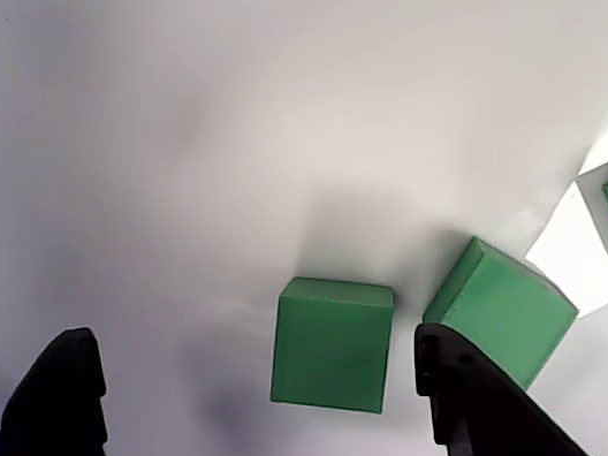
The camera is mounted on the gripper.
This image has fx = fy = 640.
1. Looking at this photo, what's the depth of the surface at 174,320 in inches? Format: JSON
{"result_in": 5.8}
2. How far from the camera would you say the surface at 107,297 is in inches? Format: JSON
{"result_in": 5.8}
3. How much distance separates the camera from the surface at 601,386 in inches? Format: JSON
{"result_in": 5.4}
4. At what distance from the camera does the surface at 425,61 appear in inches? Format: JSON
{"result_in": 5.3}
